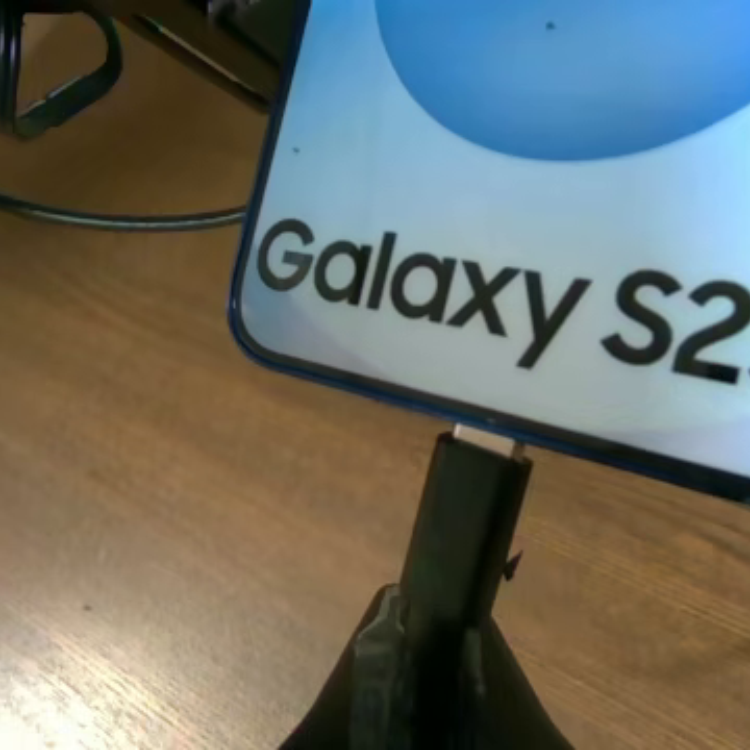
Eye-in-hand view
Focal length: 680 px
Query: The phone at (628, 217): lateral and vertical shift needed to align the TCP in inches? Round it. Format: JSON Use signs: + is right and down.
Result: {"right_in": 1, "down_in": -2}
